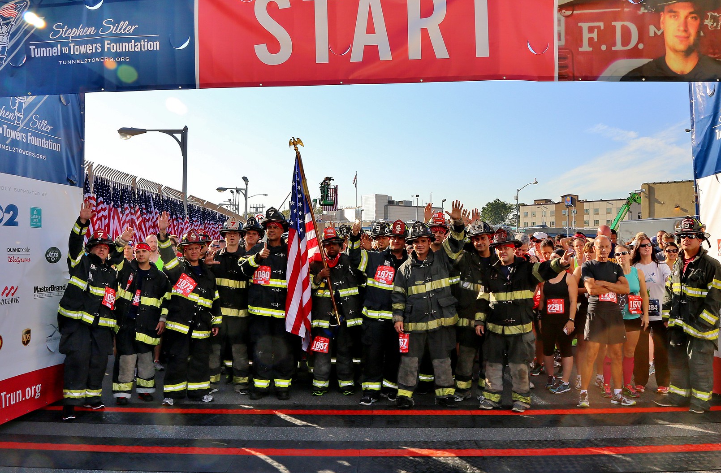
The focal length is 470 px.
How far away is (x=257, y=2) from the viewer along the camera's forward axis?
202 inches

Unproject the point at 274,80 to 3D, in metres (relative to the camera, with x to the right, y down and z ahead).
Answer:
(-0.97, -1.77, 5.22)

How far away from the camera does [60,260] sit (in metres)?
6.26

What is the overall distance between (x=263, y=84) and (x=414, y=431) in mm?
4220

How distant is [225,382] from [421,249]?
12.3 feet

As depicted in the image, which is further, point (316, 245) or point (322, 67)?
point (316, 245)

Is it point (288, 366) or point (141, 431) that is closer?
point (141, 431)

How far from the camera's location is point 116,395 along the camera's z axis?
622 cm

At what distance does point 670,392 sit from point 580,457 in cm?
236

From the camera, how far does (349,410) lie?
5.95 metres

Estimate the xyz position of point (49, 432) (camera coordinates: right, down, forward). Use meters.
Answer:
(-3.45, 2.17, 5.33)

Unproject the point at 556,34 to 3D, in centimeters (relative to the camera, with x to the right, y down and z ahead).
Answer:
(217, -223, 502)

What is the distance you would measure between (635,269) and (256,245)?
5281 mm

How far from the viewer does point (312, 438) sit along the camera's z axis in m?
5.08

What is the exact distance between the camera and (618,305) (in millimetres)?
5927

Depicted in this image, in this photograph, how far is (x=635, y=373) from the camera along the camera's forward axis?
6474mm

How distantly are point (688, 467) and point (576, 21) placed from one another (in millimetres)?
4560

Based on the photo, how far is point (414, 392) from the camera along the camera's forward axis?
643 centimetres

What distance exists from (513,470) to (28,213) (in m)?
6.19

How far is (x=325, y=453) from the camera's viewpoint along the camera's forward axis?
473cm
